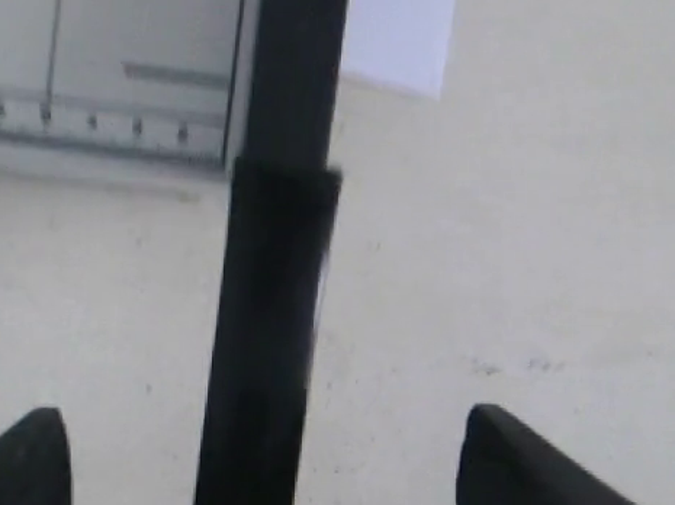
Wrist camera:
the paper at (402, 2) lateral displacement from the gripper axis: 3.7 cm to the right.
wrist-cam vertical offset from the gripper axis to the paper at (402, 2): 7.1 cm up.
the paper at (402, 2) approach depth from the gripper tips: 10.1 cm.
